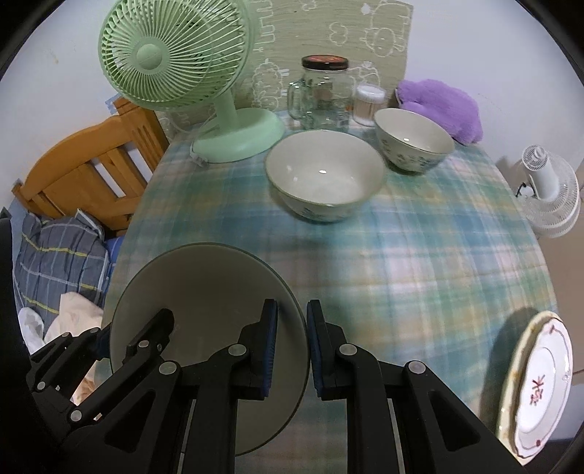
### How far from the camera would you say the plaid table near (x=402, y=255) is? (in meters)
0.230

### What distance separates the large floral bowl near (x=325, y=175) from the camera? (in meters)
0.259

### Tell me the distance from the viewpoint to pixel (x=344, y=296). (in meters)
0.213

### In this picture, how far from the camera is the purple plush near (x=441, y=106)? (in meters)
0.298

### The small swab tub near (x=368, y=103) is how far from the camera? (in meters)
0.325

